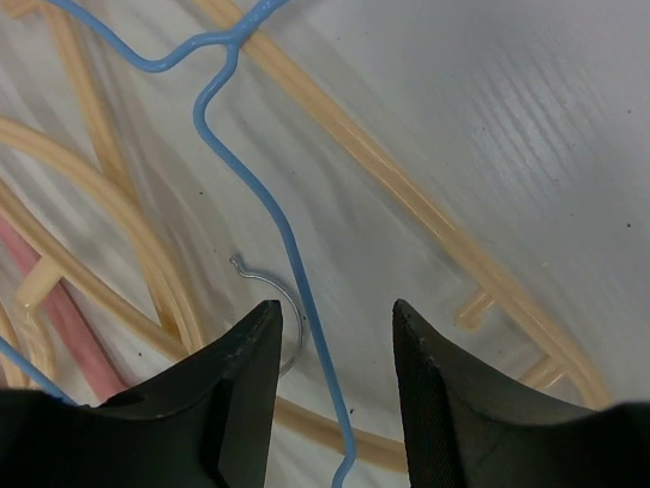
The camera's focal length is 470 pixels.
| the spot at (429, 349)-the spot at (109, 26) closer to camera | The spot at (429, 349). |
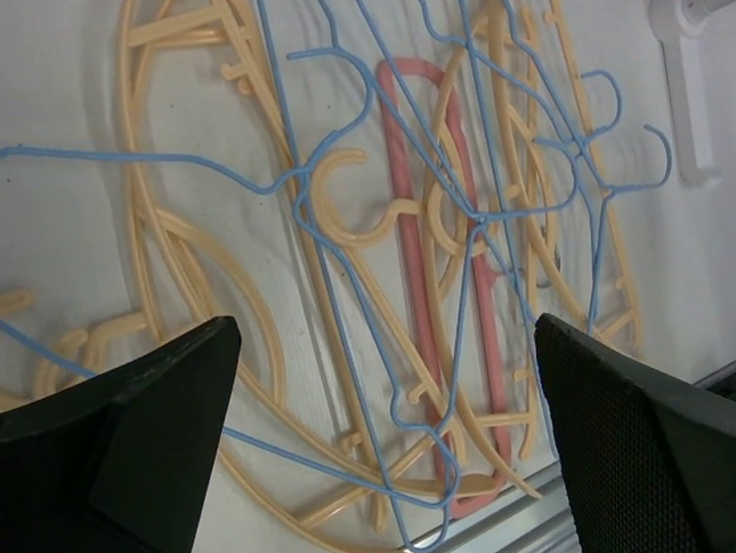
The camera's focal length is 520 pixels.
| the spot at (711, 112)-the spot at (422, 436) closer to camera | The spot at (422, 436). |
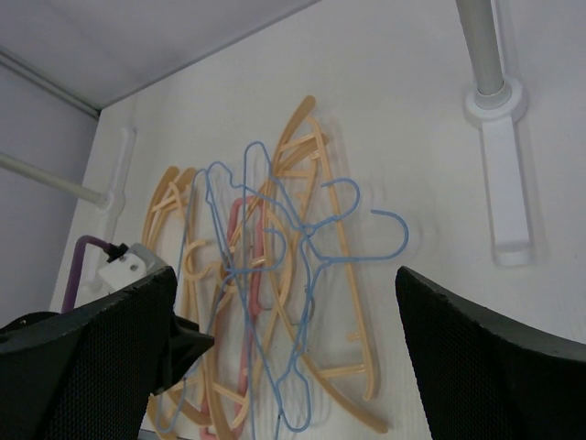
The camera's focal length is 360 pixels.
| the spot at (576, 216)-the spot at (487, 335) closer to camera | The spot at (487, 335). |
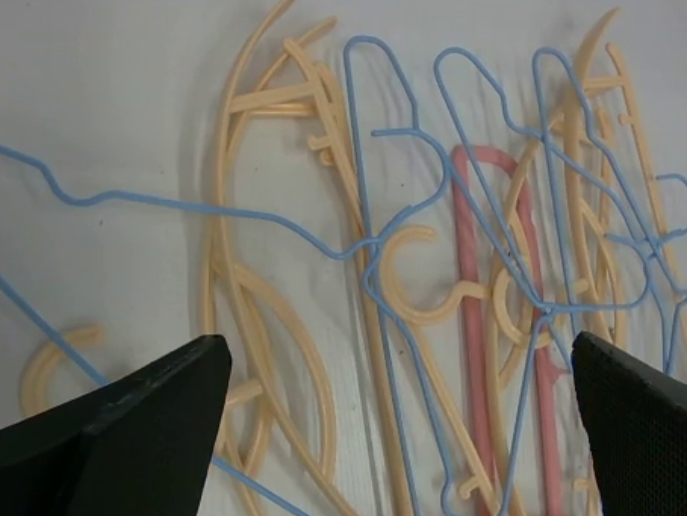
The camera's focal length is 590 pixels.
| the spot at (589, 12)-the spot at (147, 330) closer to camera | The spot at (147, 330). |
